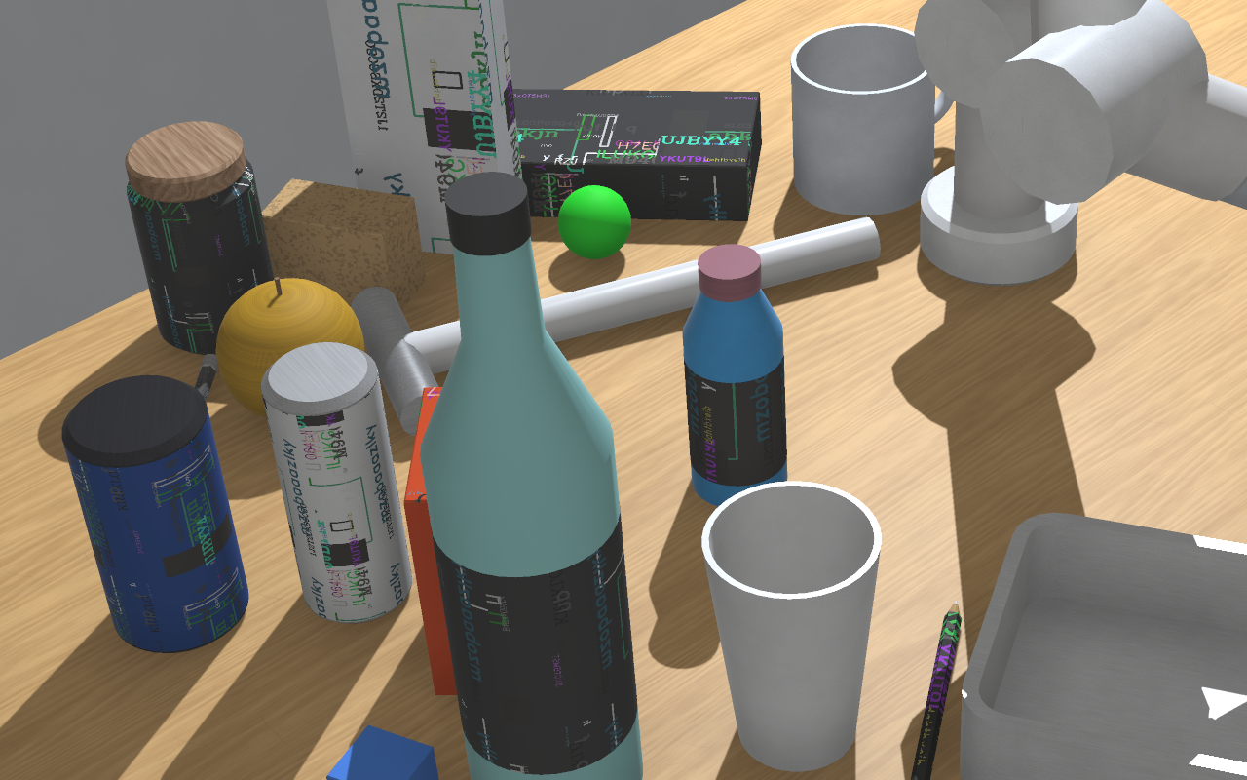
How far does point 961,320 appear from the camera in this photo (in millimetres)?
1244

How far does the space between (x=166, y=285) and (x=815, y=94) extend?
1.262ft

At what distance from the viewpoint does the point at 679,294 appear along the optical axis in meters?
1.253

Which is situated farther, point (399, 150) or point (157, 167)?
point (399, 150)

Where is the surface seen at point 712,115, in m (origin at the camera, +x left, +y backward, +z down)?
(-0.054, -1.364, -0.166)

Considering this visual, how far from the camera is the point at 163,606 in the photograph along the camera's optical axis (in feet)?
3.440

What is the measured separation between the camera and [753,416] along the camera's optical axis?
3.590 feet

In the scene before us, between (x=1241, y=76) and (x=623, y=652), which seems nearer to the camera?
(x=623, y=652)

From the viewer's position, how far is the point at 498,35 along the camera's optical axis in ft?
4.138

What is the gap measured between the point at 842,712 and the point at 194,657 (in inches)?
12.39

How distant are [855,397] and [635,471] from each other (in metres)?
0.129

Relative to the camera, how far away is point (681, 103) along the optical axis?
137.8 centimetres

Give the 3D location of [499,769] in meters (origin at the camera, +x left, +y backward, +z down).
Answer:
(0.052, -0.945, 0.159)

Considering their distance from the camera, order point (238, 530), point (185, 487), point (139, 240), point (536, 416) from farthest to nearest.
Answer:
1. point (139, 240)
2. point (238, 530)
3. point (185, 487)
4. point (536, 416)

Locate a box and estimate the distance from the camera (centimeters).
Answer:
(641, 149), 133.8 centimeters

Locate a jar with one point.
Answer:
[196,227]

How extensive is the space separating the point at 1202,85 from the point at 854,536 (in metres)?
0.244

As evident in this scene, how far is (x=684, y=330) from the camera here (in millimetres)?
1091

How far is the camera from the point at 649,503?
3.728ft
